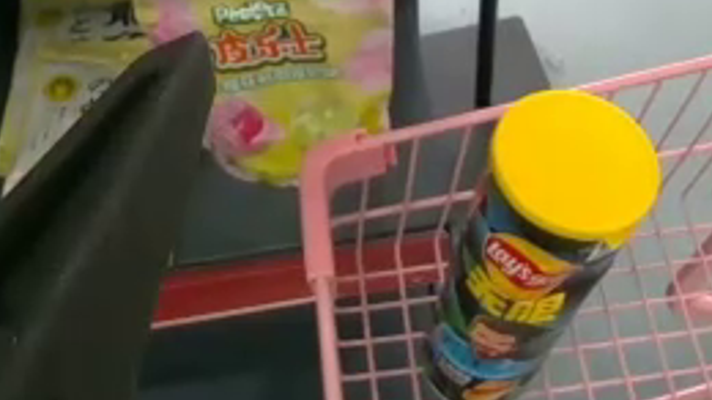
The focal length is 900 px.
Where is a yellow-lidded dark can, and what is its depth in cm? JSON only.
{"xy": [576, 176], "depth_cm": 34.2}
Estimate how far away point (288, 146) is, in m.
0.65
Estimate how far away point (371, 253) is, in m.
0.66
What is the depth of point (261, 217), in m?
0.66
